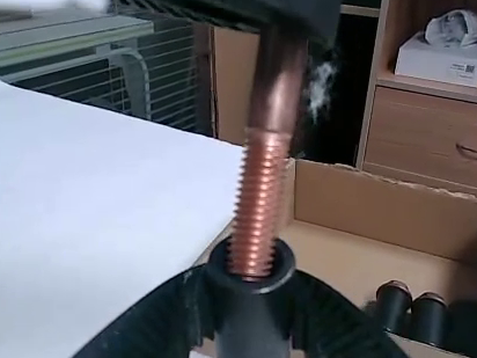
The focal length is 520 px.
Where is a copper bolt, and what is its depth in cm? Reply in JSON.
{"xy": [281, 52], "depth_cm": 11.3}
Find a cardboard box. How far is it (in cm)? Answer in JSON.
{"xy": [460, 66], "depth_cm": 108.5}
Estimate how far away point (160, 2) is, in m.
0.110
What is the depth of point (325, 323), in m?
0.110
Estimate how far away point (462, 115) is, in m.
1.056
